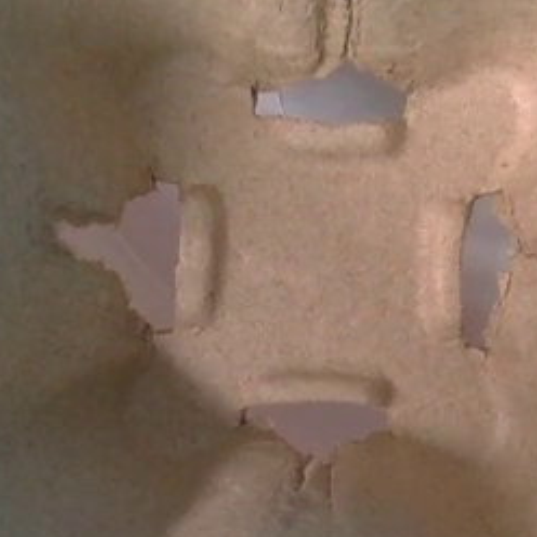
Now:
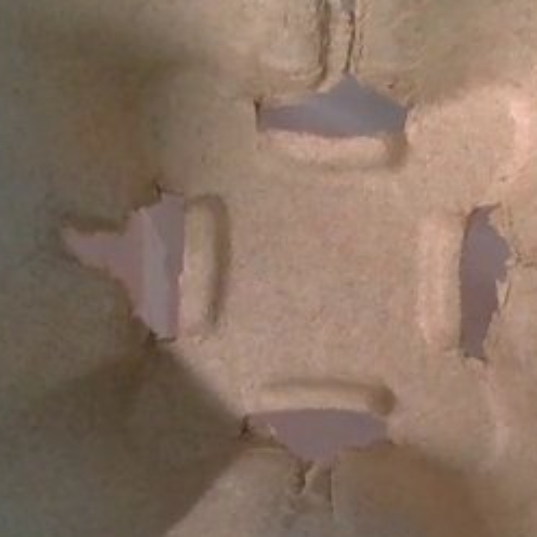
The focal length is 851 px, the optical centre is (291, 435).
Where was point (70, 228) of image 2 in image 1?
moved
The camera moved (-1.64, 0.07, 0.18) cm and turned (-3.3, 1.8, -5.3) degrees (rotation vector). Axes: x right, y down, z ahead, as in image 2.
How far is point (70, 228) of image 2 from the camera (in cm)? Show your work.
In image 1: it moved, so can't triangulate
Depth ≈ 10.4 cm
